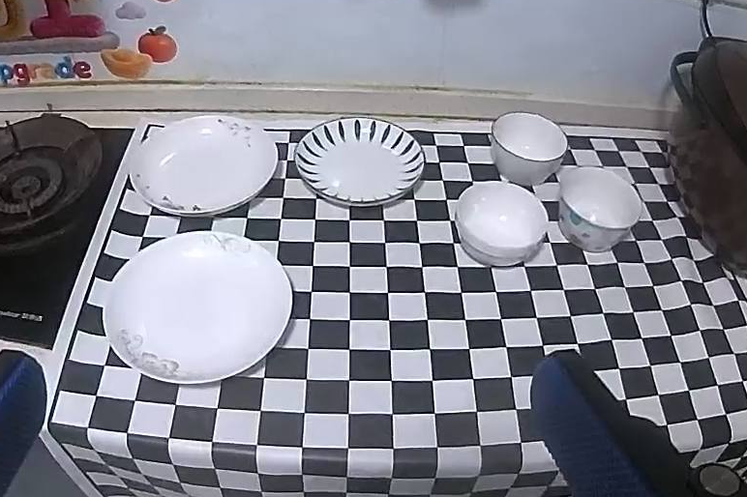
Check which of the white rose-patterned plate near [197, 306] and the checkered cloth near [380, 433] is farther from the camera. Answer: white rose-patterned plate
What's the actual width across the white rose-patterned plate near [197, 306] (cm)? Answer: 21.9
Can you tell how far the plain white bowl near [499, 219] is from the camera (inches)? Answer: 27.9
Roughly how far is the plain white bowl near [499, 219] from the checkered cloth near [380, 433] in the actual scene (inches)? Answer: 12.0
